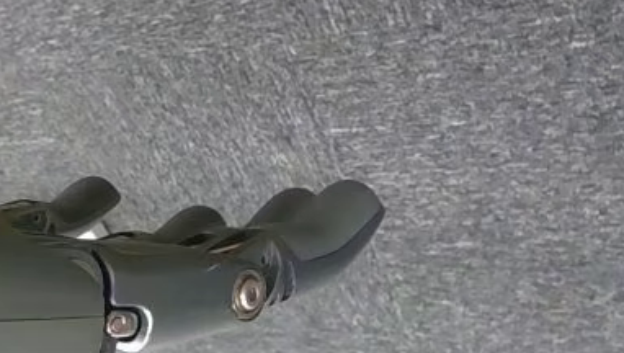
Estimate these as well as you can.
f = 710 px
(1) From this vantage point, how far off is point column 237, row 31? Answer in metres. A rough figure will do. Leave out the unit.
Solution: 0.76
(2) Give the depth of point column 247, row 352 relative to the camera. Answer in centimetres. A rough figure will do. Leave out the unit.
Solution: 121
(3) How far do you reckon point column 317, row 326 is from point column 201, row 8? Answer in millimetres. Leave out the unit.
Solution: 524
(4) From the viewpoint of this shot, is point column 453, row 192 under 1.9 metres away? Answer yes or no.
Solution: Yes.
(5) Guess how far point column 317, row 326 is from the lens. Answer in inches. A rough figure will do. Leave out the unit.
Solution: 42
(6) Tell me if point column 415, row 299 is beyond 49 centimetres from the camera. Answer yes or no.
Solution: Yes.
